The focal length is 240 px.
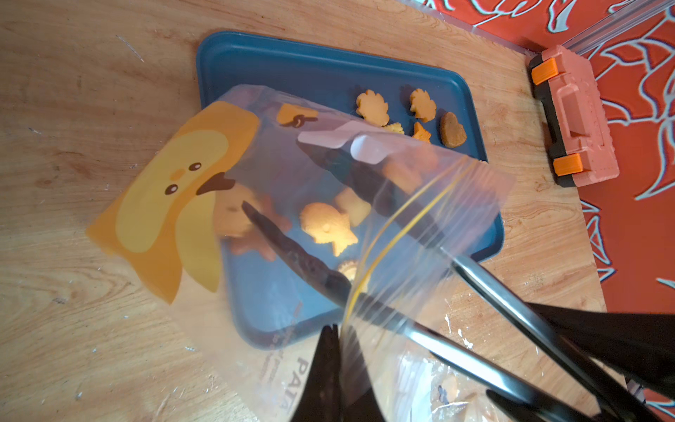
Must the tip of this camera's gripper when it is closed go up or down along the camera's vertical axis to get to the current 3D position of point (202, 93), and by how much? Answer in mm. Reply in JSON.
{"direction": "up", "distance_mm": 141}

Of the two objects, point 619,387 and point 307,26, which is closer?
point 619,387

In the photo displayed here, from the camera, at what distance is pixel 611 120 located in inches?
21.75

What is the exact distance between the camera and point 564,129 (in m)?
0.472

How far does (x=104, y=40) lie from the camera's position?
185 mm

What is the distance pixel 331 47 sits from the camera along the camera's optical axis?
0.282 meters

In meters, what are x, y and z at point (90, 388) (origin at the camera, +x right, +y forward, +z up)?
(-0.162, 0.152, -0.111)

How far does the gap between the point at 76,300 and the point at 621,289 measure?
0.932m

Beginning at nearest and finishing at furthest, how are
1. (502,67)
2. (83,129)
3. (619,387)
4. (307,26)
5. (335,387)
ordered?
(335,387), (619,387), (83,129), (307,26), (502,67)

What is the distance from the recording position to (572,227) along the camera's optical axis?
0.500 meters

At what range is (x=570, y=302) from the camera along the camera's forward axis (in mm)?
443

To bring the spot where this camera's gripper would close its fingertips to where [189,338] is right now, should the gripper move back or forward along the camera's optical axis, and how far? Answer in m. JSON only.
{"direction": "forward", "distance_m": 0.083}

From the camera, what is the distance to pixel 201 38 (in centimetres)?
21.9

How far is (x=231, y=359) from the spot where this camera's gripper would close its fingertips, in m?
0.142

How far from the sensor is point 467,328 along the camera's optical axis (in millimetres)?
309

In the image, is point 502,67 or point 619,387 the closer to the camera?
point 619,387

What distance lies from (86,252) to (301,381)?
18.1 cm

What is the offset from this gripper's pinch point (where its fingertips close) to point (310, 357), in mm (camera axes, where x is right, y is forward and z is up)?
(-27, 103, -70)

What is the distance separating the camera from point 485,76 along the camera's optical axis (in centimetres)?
43.8

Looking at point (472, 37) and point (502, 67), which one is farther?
point (502, 67)

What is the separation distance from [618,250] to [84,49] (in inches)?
37.48

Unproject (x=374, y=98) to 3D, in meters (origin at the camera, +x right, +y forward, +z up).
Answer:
(0.040, 0.282, 0.118)

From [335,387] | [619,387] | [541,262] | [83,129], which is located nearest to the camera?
[335,387]

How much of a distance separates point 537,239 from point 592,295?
0.212 m

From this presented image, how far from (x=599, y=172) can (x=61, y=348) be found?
77.6 centimetres

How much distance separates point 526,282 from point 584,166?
261 millimetres

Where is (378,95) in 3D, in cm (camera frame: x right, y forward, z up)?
(4.4, 28.5, 12.2)
